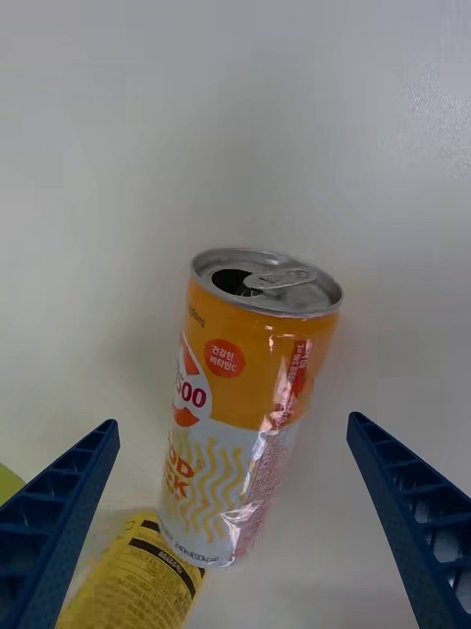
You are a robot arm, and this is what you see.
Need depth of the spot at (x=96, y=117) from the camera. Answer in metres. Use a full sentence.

As far as I can tell, the spot at (x=96, y=117) is 0.158 metres from the camera.

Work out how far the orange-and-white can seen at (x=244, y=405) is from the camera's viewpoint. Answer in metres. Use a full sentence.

The picture puts the orange-and-white can seen at (x=244, y=405) at a depth of 0.125 metres.

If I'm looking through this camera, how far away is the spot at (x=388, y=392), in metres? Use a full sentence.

In this image, the depth of the spot at (x=388, y=392) is roughly 0.161 metres.

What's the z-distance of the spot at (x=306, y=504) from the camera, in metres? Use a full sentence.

Measured from the camera, the spot at (x=306, y=504) is 0.202 metres away.

